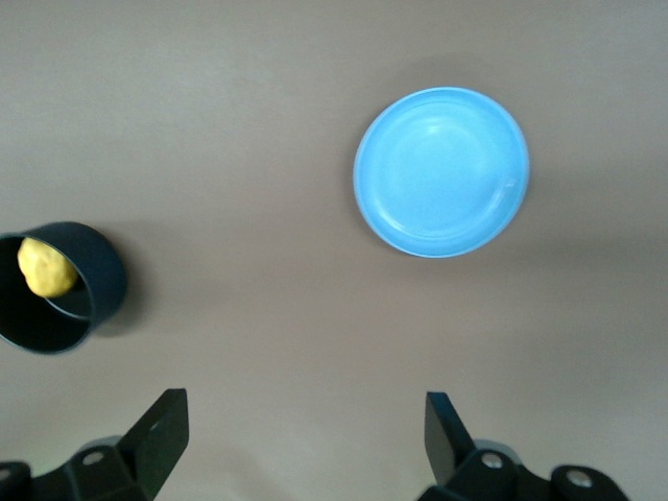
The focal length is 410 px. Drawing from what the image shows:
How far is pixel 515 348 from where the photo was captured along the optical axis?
55.6 centimetres

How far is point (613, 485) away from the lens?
0.312 ft

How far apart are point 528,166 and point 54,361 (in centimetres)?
76.2

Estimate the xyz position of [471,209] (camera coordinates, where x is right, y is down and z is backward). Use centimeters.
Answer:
(16.6, -5.3, -49.7)

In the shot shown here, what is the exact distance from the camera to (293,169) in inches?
20.25

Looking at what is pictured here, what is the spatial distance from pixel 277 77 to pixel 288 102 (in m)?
0.031

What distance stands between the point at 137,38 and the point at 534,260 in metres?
0.566

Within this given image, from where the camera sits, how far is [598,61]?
0.441 m

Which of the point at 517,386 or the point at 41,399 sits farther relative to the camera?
the point at 41,399

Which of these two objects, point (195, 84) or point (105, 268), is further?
point (105, 268)

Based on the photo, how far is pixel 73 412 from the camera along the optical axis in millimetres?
678

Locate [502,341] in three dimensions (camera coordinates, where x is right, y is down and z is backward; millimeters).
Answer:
(229, 124, -556)

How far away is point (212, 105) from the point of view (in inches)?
19.70

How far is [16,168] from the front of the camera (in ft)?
1.809

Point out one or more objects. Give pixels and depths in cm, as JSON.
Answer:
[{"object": "potato", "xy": [47, 268], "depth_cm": 53.2}, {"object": "pot", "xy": [58, 286], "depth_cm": 54.8}]

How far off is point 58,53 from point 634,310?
803 mm

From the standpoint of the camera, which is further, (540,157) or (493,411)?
(493,411)

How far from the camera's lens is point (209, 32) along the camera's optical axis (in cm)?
47.5
